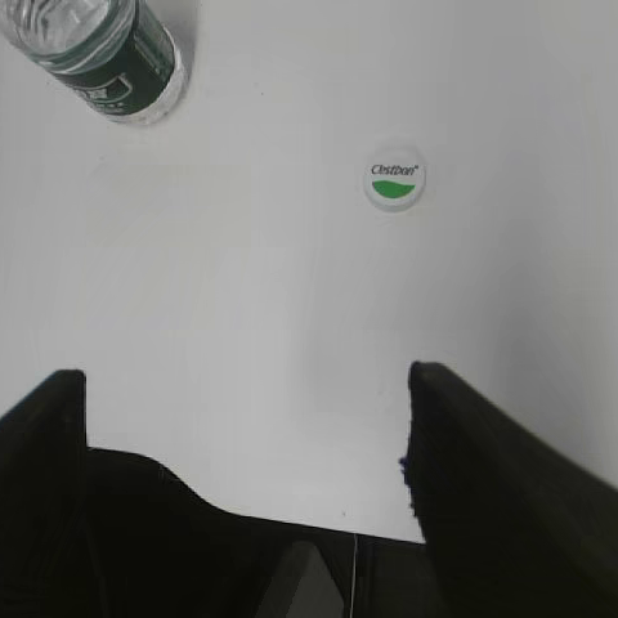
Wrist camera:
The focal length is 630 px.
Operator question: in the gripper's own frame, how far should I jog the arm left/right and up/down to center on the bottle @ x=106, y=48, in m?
Go 0.060 meters to the left and 0.052 meters up.
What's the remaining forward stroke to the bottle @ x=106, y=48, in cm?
About 20.9 centimeters along the axis.
